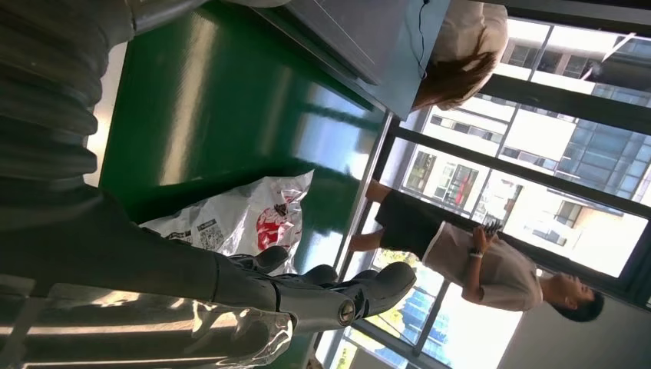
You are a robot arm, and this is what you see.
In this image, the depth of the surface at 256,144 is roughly 482 mm.
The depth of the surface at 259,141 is 486 mm.
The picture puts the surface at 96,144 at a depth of 286 mm.
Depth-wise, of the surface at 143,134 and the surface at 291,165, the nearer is the surface at 143,134.
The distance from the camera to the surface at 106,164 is 305 mm.
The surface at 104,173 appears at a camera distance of 306 mm.
